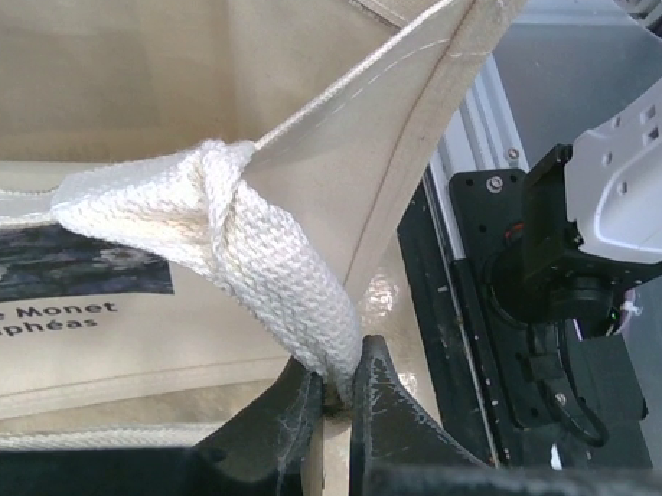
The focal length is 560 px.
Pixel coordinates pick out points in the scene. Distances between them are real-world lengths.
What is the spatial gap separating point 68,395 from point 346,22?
11.23 inches

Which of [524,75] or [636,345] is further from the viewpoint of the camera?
[524,75]

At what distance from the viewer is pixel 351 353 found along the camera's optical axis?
0.369ft

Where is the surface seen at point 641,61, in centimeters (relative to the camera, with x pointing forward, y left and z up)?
(54.3, -31.5, 19.0)

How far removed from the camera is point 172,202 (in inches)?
3.68

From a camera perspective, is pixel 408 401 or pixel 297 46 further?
pixel 297 46

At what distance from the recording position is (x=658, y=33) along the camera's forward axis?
56.2 cm

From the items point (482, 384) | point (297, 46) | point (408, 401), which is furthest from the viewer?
point (482, 384)

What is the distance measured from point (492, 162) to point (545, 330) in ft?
0.489

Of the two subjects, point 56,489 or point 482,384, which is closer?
point 56,489

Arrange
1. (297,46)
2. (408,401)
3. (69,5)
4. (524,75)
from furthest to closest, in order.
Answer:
(524,75)
(69,5)
(297,46)
(408,401)

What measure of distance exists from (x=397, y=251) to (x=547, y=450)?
0.585 feet

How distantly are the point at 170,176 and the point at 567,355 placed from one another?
0.375 m

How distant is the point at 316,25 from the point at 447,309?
285mm

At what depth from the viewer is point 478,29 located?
0.121 meters

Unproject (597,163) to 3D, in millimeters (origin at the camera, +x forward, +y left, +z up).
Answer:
(264, -130, 41)

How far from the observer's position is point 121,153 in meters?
0.323

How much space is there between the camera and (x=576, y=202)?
0.280m

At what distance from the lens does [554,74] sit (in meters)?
0.512

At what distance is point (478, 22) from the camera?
0.120 m

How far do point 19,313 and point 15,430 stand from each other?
67 millimetres

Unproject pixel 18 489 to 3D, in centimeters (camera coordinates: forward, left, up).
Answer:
(3.3, 1.8, -1.4)

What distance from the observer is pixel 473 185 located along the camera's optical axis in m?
0.441
